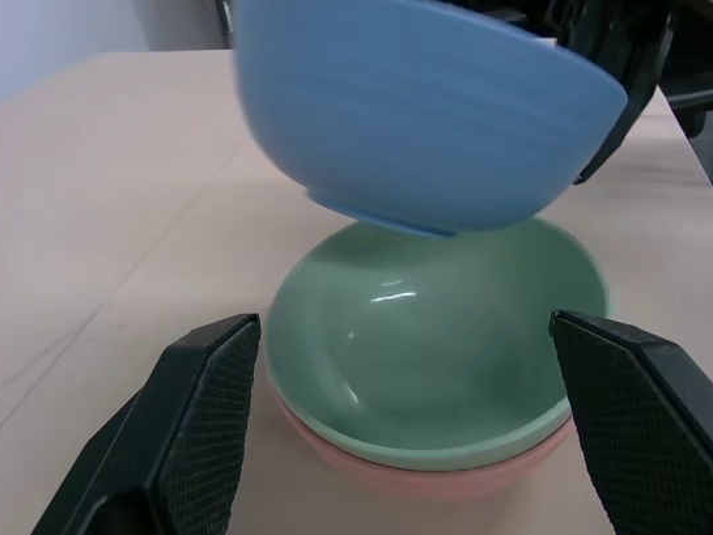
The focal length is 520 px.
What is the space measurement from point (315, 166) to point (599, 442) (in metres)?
0.107

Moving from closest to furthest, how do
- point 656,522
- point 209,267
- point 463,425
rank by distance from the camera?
point 656,522, point 463,425, point 209,267

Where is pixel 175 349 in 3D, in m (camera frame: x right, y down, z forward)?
(-0.027, 0.013, 0.078)

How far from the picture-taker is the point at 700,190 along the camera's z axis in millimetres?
348

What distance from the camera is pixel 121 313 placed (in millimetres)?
321

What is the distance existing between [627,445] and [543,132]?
0.304ft

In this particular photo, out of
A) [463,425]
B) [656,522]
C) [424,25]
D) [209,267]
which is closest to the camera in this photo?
[656,522]

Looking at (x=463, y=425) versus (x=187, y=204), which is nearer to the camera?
(x=463, y=425)

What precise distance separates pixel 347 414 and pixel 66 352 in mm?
186

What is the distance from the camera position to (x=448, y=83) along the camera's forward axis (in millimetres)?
129

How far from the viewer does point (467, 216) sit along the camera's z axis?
15.9cm

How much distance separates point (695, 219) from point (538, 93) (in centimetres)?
25.6

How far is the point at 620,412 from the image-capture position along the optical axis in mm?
75

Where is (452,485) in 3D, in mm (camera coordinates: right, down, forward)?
(30, 70, 161)

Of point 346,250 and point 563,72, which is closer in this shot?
point 563,72

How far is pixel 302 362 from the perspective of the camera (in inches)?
8.57

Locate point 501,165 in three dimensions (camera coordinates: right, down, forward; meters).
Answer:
(0.040, -0.028, 0.144)

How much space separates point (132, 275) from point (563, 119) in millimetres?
300

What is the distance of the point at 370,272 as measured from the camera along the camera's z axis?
0.254 m

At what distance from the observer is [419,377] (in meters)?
0.234

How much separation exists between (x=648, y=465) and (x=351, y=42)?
0.110 meters

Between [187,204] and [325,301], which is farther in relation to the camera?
[187,204]

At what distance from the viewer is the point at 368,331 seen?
9.74 inches
